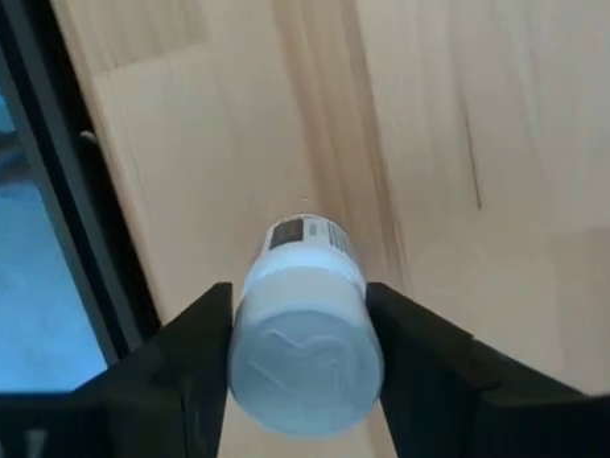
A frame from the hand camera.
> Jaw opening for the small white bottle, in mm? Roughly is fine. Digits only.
26
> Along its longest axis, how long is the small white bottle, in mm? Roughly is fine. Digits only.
53
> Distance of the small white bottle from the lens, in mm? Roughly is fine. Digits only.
80
